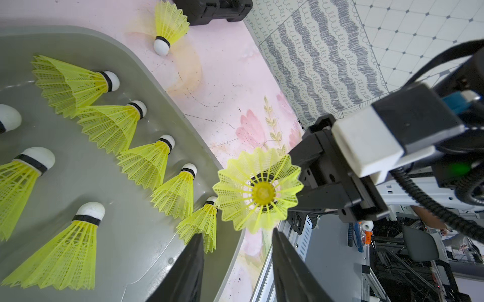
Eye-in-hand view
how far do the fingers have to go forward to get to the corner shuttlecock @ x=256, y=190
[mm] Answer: About 52 mm
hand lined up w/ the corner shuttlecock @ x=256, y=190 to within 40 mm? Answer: Yes
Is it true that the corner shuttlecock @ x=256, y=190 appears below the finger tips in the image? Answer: No
